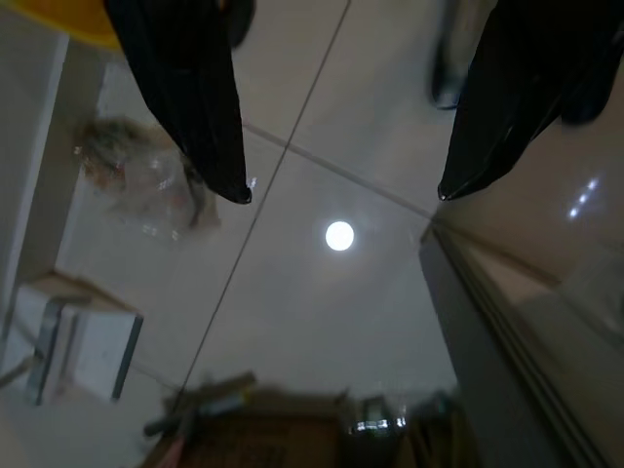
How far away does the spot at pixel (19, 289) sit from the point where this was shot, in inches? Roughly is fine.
Around 29 in

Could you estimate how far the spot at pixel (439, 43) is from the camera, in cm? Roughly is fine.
Around 60 cm

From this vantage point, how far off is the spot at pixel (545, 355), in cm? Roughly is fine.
Around 24 cm

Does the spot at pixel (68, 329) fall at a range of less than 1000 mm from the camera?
Yes

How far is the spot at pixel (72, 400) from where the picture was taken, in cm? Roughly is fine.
Around 87 cm

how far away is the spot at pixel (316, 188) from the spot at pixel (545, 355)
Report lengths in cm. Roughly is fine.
Around 50 cm

